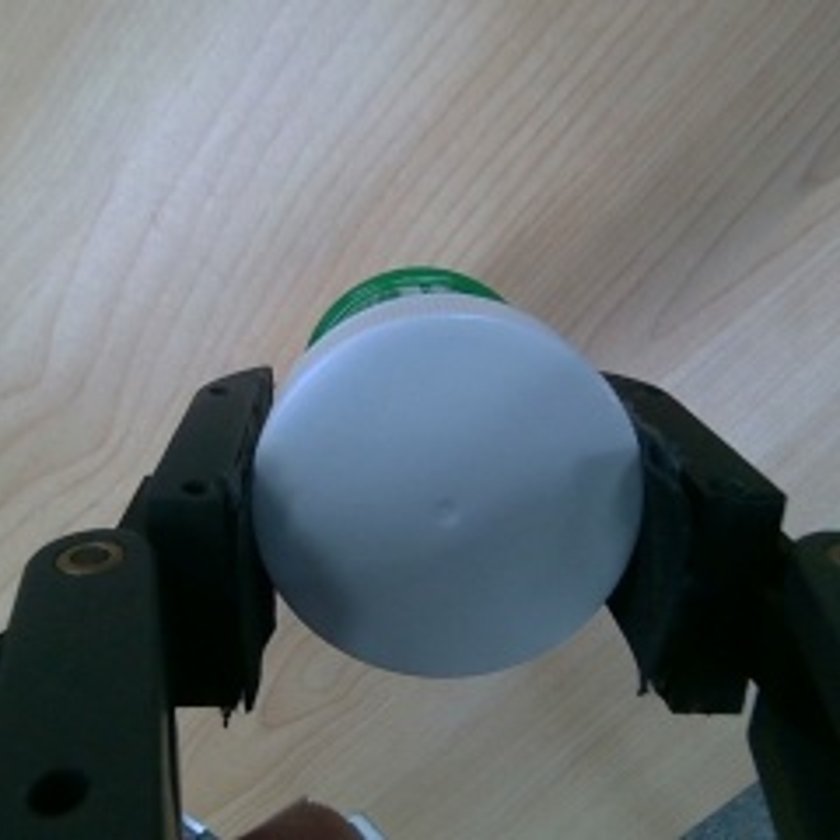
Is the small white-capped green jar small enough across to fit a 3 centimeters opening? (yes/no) no
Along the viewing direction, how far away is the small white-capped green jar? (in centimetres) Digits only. 8.4
